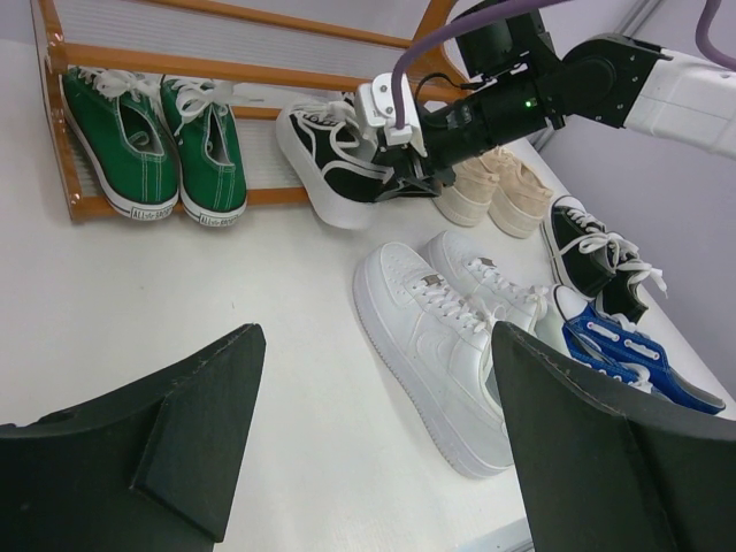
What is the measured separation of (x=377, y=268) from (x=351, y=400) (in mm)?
151

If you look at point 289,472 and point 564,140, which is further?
point 564,140

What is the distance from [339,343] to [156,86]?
0.33 metres

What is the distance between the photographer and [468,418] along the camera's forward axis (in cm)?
41.3

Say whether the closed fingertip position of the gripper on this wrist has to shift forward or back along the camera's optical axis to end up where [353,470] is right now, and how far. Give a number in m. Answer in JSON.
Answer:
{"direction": "forward", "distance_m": 0.252}

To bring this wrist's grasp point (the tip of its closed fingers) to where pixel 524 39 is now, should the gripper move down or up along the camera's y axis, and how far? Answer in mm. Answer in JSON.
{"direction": "up", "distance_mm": 215}

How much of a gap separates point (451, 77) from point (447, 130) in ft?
0.87

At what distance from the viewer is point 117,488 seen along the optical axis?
2.66 inches

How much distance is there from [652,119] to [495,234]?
1.278ft

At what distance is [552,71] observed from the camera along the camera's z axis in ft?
1.21

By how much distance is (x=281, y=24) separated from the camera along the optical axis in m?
0.55

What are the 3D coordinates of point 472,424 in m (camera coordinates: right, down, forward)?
(0.090, 0.136, 0.412)

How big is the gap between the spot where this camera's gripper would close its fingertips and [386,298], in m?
0.34

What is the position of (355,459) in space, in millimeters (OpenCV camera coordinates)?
(-16, 167, 409)

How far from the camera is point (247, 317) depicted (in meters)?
0.46

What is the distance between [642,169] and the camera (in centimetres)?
88.1

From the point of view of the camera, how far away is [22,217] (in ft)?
1.39

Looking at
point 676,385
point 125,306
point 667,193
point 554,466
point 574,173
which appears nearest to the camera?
point 554,466

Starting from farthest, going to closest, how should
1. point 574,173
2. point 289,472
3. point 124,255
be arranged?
point 574,173, point 124,255, point 289,472

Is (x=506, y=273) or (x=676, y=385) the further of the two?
(x=506, y=273)

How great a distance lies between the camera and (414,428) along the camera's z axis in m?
0.45

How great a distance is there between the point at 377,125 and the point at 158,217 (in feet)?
0.81

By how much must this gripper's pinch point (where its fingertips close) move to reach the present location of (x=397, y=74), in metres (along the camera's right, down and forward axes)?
(0.018, -0.179, 0.204)

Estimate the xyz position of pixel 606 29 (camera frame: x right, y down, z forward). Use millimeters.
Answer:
(461, -490, 879)

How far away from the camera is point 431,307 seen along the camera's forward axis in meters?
0.47

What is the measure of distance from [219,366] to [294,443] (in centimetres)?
31.6

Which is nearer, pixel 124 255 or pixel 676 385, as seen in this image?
pixel 124 255
